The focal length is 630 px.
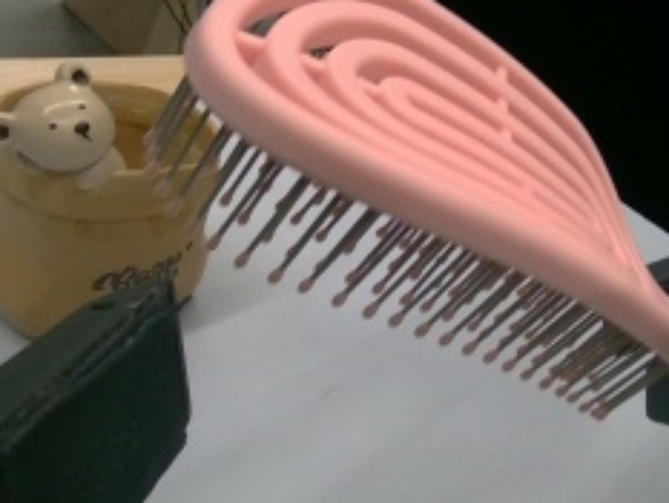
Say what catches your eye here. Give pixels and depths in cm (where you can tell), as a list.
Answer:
- bear cup (76, 202): 21.7 cm
- hairbrush (412, 133)

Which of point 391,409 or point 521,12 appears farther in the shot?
point 521,12

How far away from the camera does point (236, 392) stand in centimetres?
25.7

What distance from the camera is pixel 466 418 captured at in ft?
0.91

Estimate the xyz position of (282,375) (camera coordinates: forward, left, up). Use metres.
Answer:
(0.270, 0.021, -0.053)

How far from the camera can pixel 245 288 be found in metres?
0.31

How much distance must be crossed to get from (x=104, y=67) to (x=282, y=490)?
369 millimetres

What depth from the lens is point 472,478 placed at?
250mm

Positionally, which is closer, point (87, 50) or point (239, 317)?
point (239, 317)

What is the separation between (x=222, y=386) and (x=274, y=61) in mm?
184

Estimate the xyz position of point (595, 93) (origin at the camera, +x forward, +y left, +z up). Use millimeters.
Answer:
(1236, -542, 329)

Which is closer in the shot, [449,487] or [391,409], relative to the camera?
[449,487]

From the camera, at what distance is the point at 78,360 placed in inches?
2.86

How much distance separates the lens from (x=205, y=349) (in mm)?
271

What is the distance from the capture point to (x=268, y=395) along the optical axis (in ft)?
0.85

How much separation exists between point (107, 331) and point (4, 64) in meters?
0.44

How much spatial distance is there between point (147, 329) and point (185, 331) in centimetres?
19.8

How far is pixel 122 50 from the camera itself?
1.86 meters
